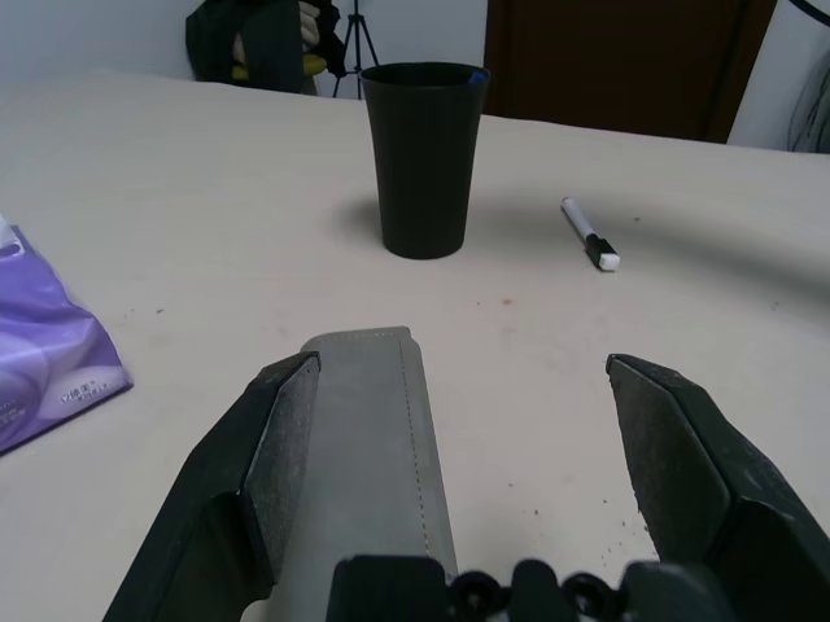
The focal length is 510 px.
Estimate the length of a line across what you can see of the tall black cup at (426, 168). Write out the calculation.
Physical span ≈ 13.3 cm
Opposite edges: (426, 62), (426, 258)
Span in the image = 258 - 62 = 196 px
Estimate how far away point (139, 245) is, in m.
0.374
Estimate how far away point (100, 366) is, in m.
0.231
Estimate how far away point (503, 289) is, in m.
0.324
